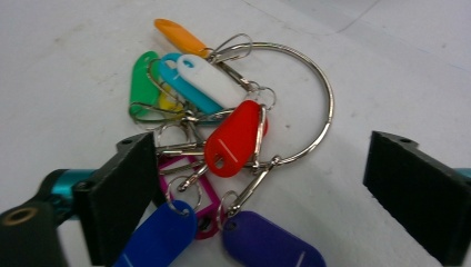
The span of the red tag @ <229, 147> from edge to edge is 2.1 cm.
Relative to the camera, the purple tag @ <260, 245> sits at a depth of 10.5 cm.
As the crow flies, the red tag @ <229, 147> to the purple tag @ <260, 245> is 4.5 cm.
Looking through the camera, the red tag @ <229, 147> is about 11.0 cm away.
